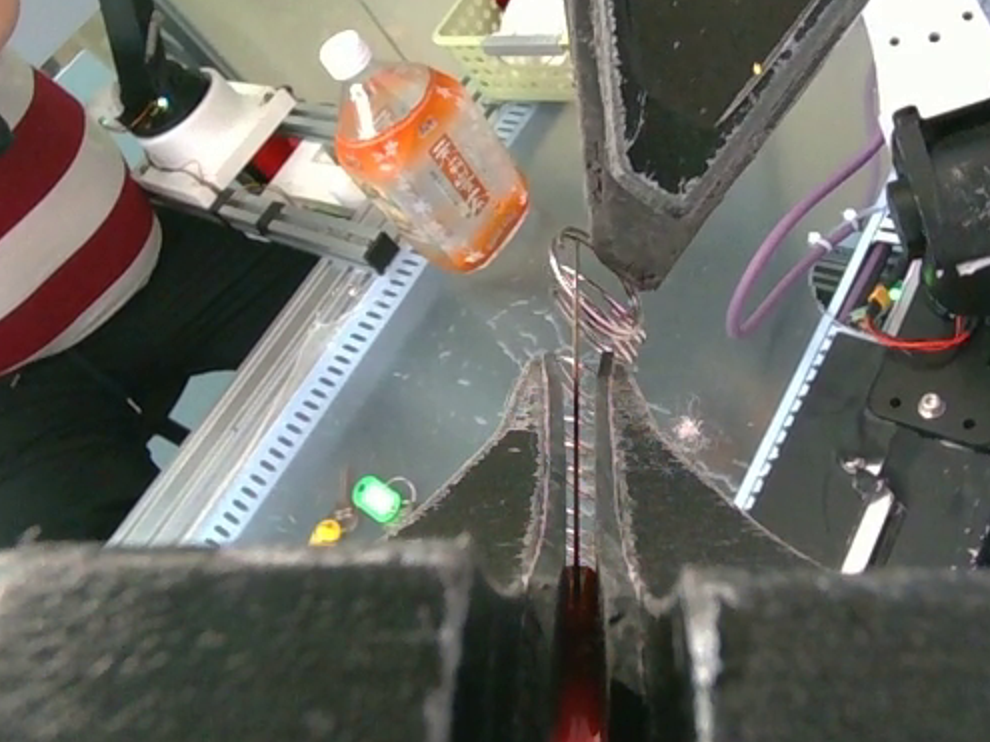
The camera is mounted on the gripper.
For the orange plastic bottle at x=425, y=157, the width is 98 mm.
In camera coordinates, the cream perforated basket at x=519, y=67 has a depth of 745 mm.
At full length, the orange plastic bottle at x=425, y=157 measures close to 198 mm.
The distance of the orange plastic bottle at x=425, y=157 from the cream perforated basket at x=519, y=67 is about 186 mm.
